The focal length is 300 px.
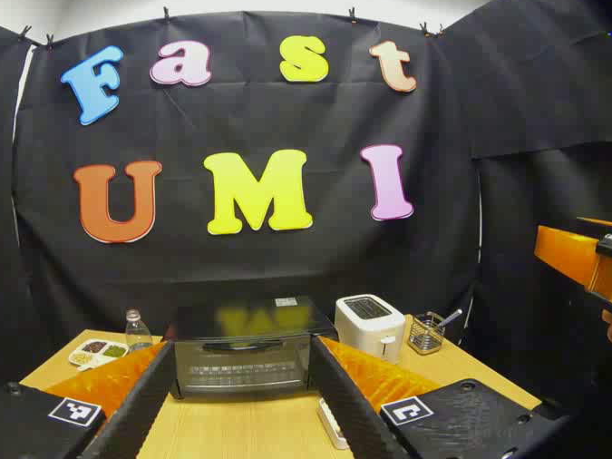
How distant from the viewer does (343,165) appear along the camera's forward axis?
967 millimetres

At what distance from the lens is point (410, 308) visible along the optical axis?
96.7 centimetres

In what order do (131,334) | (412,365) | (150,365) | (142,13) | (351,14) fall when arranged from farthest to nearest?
(351,14)
(142,13)
(412,365)
(131,334)
(150,365)

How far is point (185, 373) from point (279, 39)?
124.7 cm

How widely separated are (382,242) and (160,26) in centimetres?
126.2

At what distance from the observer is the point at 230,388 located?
47.5cm

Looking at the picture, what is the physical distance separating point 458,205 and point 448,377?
2.226ft

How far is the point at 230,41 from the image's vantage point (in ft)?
2.802

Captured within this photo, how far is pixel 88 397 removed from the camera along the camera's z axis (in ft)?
0.210

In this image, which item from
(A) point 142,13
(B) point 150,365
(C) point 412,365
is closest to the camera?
(B) point 150,365

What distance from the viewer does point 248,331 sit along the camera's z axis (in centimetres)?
47.6

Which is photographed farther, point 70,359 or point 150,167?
point 150,167

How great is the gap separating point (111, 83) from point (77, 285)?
2.715ft

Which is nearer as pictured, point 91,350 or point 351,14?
point 91,350

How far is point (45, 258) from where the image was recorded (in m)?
0.676

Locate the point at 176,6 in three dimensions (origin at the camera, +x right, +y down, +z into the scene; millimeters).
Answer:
(-473, -1067, 774)

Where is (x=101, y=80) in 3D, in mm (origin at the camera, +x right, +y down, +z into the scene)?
(-705, -620, 715)

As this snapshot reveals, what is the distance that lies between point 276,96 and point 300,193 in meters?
0.399

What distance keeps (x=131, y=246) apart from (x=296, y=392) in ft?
2.249

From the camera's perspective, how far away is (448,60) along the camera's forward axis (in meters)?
0.905

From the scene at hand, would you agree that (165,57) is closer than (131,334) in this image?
No

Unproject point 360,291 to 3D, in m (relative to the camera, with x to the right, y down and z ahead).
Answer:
(0.193, 0.241, 0.973)

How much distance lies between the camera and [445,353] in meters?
0.621
